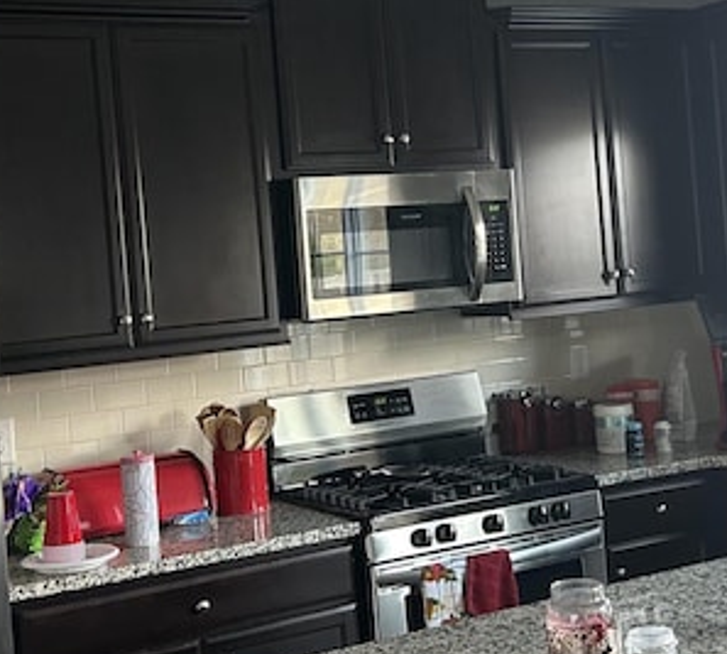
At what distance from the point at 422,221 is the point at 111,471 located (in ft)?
3.96

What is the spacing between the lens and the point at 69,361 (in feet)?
11.3

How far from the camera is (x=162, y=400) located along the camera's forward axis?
3.91m

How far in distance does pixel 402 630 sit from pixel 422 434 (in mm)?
862

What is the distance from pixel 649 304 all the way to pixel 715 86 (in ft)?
2.53

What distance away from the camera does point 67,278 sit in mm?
3431

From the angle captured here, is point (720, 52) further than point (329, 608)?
Yes

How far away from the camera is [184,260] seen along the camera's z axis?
11.9 ft

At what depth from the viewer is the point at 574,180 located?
4.45 m

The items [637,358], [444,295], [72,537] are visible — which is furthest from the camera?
[637,358]

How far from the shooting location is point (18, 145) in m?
3.35

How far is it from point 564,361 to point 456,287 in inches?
31.7

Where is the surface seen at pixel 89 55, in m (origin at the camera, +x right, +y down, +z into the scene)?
(-0.72, -0.72, 3.46)

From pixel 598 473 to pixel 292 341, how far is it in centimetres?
100

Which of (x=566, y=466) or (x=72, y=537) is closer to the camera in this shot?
(x=72, y=537)

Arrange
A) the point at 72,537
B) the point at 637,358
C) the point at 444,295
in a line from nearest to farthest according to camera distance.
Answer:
the point at 72,537
the point at 444,295
the point at 637,358

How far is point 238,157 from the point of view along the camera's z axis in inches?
146

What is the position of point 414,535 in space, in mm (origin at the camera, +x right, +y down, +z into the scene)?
(134, 557, 3660)

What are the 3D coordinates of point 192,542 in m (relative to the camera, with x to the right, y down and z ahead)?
(-0.45, 0.56, 3.49)

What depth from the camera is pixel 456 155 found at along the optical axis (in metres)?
4.12

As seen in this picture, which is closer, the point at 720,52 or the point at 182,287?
the point at 182,287

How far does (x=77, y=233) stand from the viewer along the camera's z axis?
3.44 m

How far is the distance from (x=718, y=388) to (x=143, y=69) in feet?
8.13
